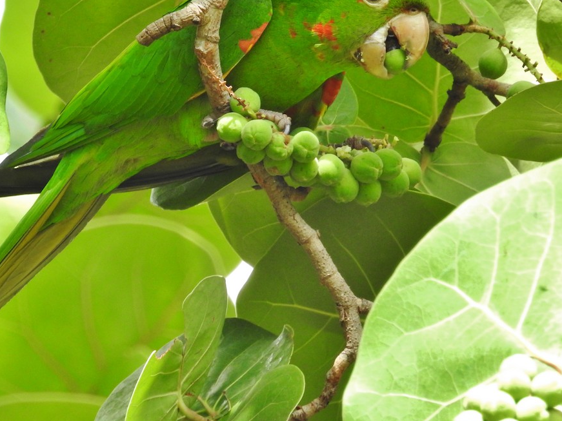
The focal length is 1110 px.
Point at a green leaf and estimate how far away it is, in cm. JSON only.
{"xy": [219, 387], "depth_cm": 40.6}
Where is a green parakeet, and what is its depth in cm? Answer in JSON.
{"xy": [168, 120], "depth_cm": 48.4}
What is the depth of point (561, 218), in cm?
30.5
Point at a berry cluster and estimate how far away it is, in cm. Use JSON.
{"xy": [315, 157], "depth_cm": 40.4}
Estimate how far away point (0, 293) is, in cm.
46.7
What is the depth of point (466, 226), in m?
0.309
